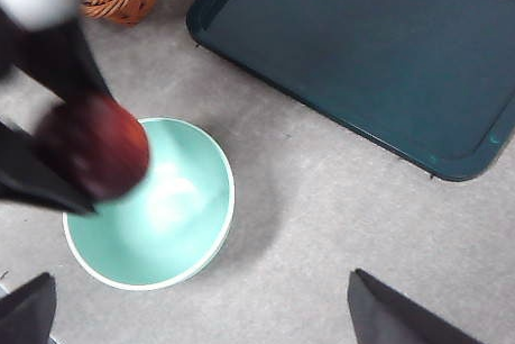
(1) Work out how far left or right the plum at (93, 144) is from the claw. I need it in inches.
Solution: I'd say 1.9 inches left.
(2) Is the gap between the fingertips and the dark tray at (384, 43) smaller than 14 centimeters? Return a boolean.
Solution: False
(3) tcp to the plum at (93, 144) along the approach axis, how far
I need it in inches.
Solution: 4.3 inches more.
